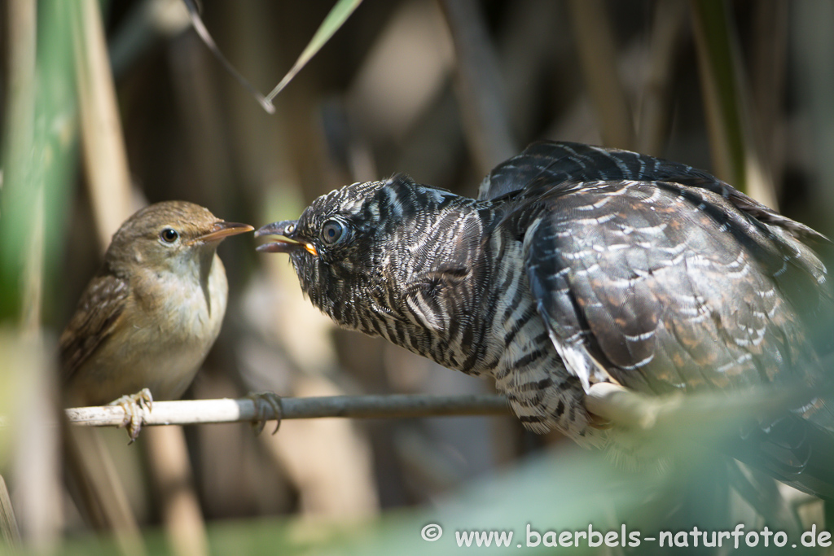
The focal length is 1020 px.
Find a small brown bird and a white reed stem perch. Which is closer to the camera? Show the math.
Small brown bird: pixel (147, 309), depth ≈ 32.0 cm
White reed stem perch: pixel (296, 408), depth ≈ 27.0 cm
Compare the depths: 27.0 < 32.0
Closer to the camera: white reed stem perch
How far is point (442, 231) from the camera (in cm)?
28.4
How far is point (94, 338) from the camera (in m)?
0.325
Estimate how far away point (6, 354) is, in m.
0.217
